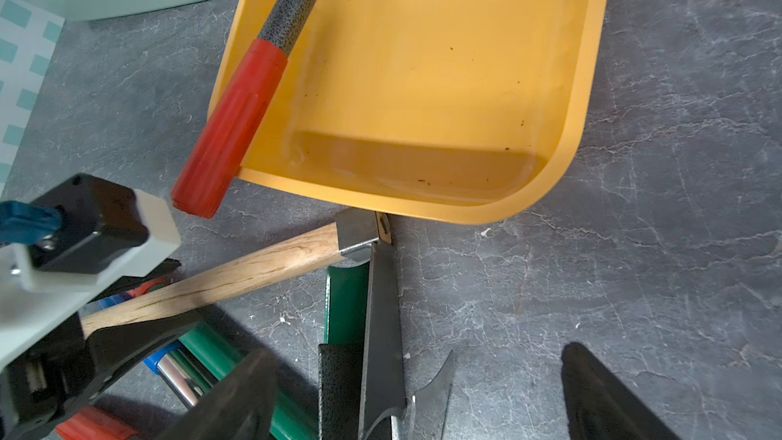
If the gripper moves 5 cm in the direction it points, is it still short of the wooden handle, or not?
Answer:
Yes.
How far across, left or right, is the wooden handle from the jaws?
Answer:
7.8 cm left, roughly.
